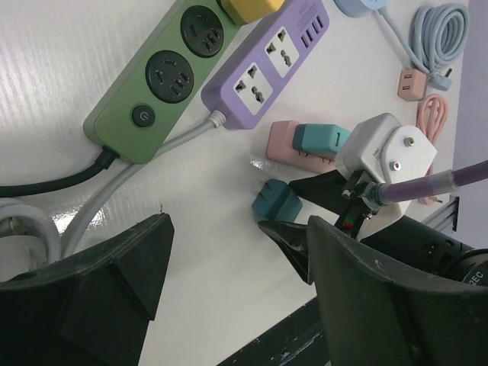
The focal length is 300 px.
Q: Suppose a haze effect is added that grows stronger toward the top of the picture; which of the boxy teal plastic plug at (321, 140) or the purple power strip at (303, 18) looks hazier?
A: the purple power strip
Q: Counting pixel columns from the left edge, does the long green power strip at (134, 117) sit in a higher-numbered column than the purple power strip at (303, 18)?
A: no
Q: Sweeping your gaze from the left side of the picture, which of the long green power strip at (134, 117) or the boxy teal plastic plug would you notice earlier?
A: the long green power strip
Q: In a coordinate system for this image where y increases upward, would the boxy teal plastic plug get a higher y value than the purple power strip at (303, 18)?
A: no
